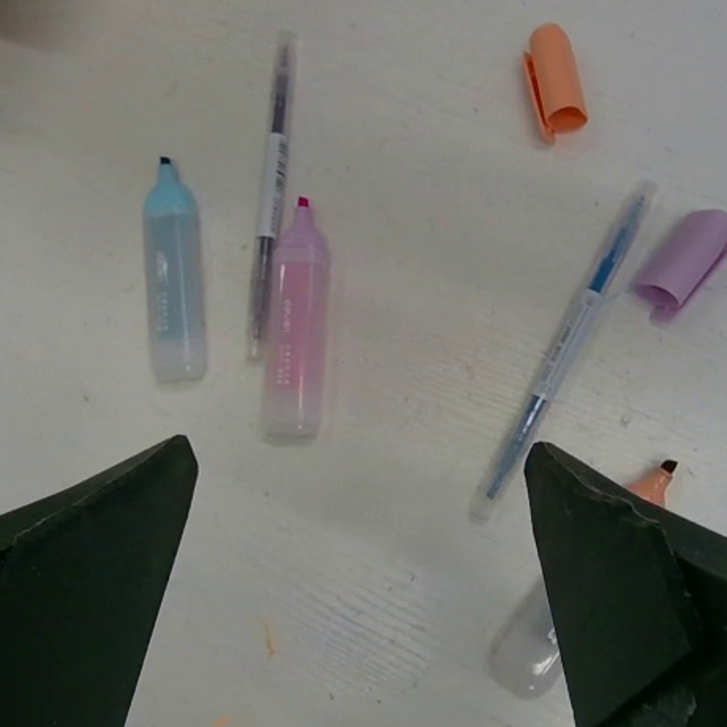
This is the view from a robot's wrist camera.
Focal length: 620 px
[INFO] lateral correction for the purple cap at (x=697, y=244) (inches; count right as positive): +5
[INFO] remaining stroke from fingertips to the pen at (x=558, y=362) (inches): 3
[INFO] the orange cap at (x=550, y=67) lateral position vs fingertips (inches; use signs: + is right): +3
[INFO] the pen at (x=558, y=362) horizontal offset from tool tip (inches; positive means right): +3
[INFO] forward TCP travel left to the orange cap at (x=550, y=67) (inches): 7
[INFO] tool tip to the purple cap at (x=697, y=244) along axis (inches): 4
